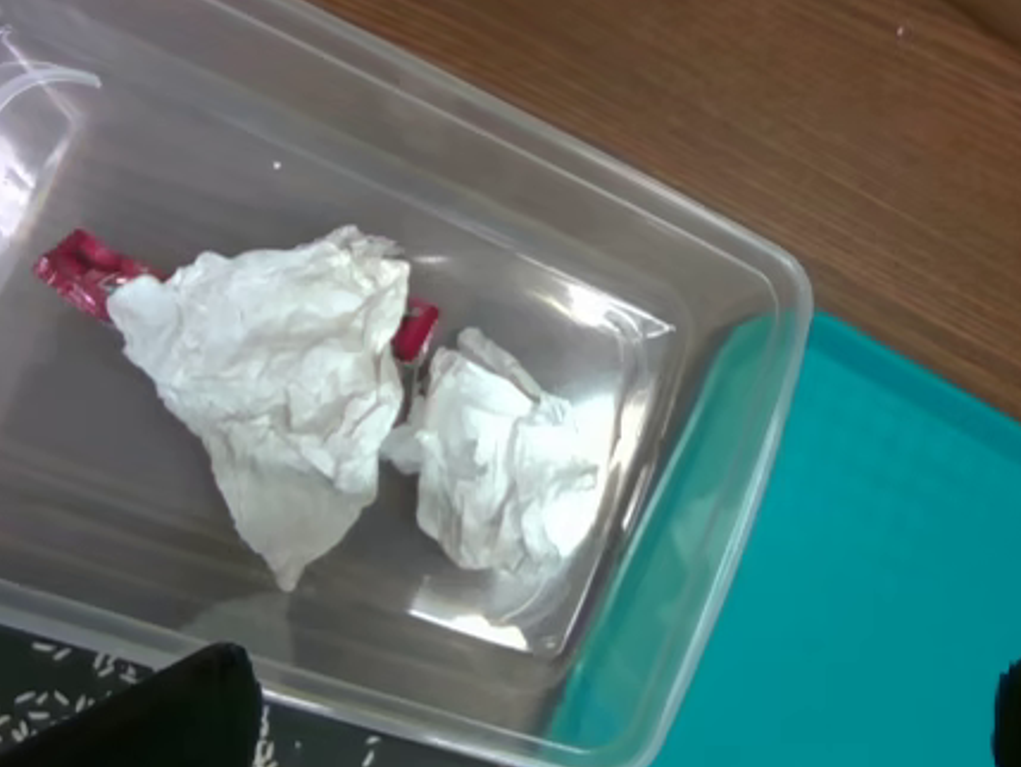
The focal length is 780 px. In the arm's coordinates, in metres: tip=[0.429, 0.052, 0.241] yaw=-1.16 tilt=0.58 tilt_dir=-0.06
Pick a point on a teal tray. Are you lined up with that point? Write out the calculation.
Teal tray: pixel (953, 553)
Going straight down, the gripper lands at: (466, 528)
Error right in the image ~ 0.251 m
Error up in the image ~ -0.020 m
Image right, in the arm's axes = (cos(yaw), sin(yaw)) = (cos(-1.16), sin(-1.16)) = (0.399, -0.917)
Image up, in the arm's axes = (-sin(yaw), cos(yaw)) = (0.917, 0.399)
Move = error right * image right + error up * image up = 0.251 * (0.399, -0.917) + (-0.020) * (0.917, 0.399) = (0.082, -0.238) m
New position = tip + move = (0.429, 0.052) + (0.082, -0.238) = (0.511, -0.186) m
Distance to move = sqrt(0.082**2 + (-0.238)**2) = 0.252 m
Lined up (within 0.02 m)? 0.252 >= 0.02, so no
